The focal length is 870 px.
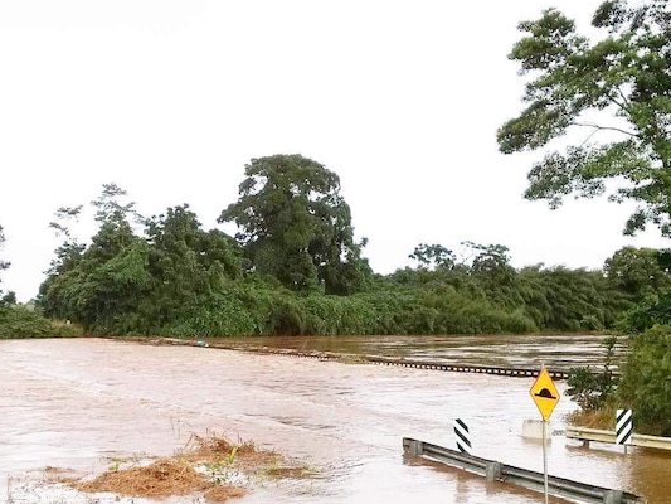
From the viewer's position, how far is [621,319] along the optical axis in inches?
840

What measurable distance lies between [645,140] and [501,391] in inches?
479

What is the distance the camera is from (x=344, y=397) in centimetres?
2765

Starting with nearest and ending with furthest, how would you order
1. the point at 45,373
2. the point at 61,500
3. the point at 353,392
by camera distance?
the point at 61,500
the point at 353,392
the point at 45,373

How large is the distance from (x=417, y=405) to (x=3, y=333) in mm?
51694

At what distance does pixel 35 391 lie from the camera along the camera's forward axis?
29444 millimetres

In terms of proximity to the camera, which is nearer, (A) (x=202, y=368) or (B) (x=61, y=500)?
(B) (x=61, y=500)

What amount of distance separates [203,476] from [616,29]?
50.7ft

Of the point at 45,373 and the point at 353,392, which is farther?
the point at 45,373

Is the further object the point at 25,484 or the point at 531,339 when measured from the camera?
the point at 531,339

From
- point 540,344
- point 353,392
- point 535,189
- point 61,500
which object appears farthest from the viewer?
point 540,344

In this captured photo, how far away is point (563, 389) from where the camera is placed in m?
28.3

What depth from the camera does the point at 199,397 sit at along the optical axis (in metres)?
27.5

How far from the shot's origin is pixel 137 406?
25.3 meters

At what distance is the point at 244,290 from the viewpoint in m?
71.2

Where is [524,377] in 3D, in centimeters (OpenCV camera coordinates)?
(722, 479, 3341)

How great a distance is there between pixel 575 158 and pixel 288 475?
34.8ft

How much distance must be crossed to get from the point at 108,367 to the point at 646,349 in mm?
27426

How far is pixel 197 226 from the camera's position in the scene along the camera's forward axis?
73961 mm

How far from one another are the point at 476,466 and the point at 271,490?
370cm

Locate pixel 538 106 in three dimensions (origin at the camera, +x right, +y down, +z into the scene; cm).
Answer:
(488, -351, 2104)

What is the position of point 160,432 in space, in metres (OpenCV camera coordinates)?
(-4.11, 4.24, 20.28)

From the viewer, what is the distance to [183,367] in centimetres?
3933
